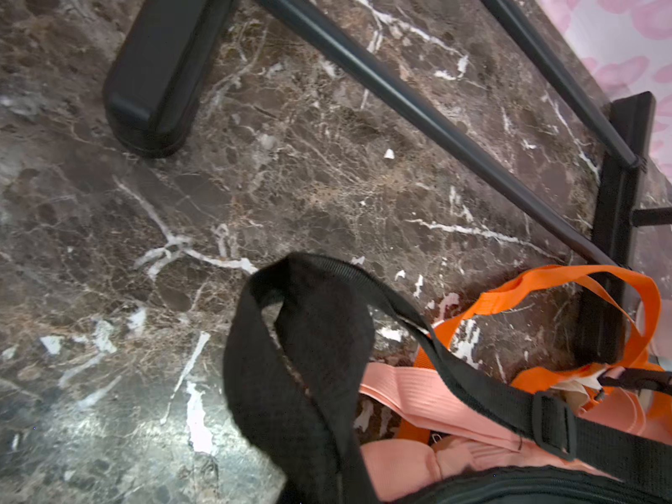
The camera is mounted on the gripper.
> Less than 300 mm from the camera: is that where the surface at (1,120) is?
yes
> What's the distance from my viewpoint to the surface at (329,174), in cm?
about 22.3 cm
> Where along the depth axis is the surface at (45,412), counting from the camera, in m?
about 0.143 m
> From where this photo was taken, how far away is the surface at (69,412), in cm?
about 14.8 cm
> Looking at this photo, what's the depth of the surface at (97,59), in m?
about 0.154 m
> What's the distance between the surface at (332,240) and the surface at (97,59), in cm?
about 17.6 cm
